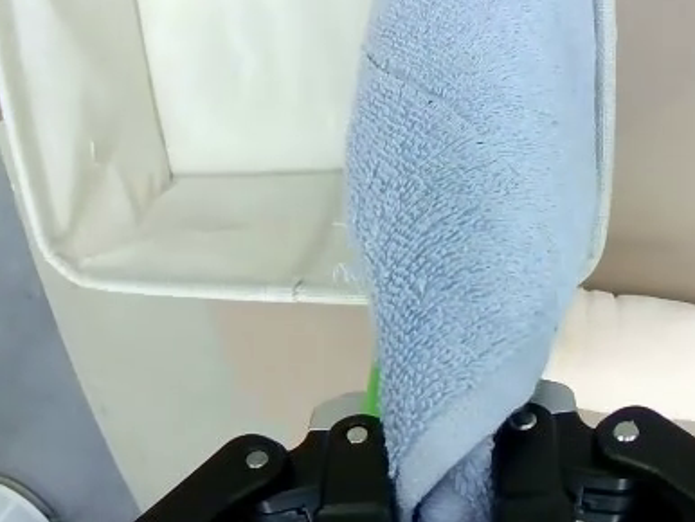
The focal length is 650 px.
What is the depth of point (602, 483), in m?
0.10
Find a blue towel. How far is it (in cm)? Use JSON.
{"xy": [472, 166], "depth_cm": 11.6}
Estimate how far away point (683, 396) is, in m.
0.36
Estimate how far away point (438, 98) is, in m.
0.12
